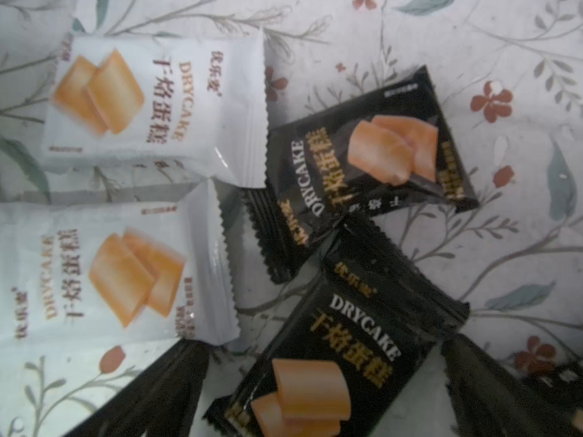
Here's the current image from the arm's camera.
Give the horizontal offset in the image from the fingertips to the black packet at pixel (318, 187).
Left: 0.003 m.
Along the approach axis only, how far from the fingertips to the black packet at pixel (318, 187)?
0.021 m.
To aim straight at the black packet at pixel (318, 187), how far up or down in the gripper's frame should the gripper travel?
A: down: 0.053 m
B: up: 0.053 m
B
